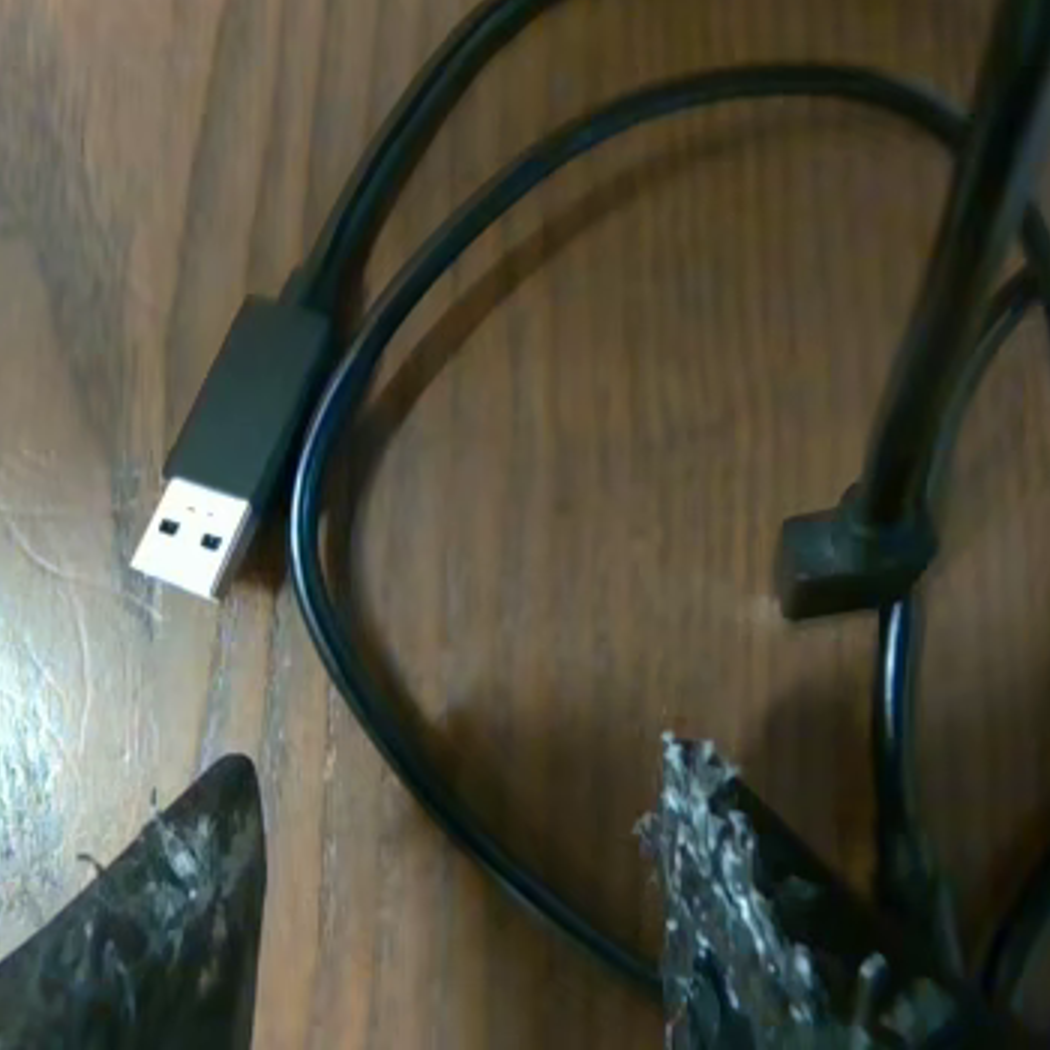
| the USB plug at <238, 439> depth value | 12 cm |
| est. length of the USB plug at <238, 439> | 4 cm |
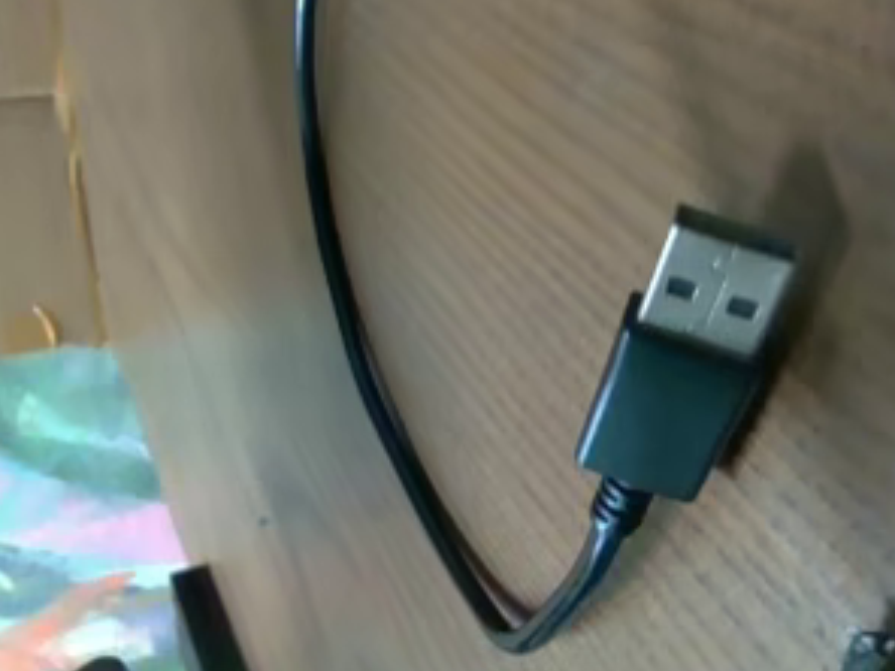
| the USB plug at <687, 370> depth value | 10 cm |
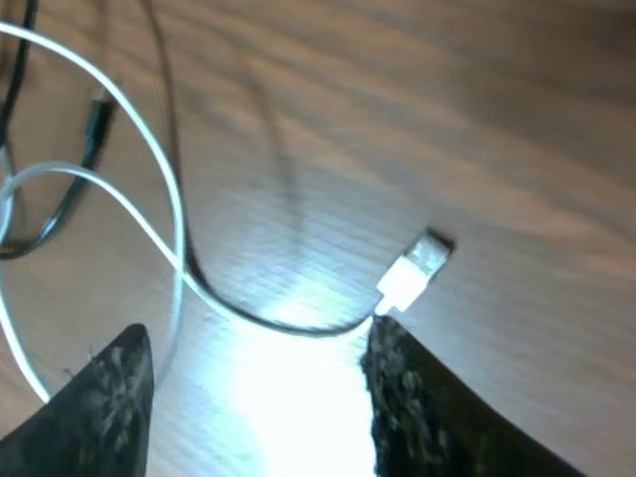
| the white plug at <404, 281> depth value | 19 cm |
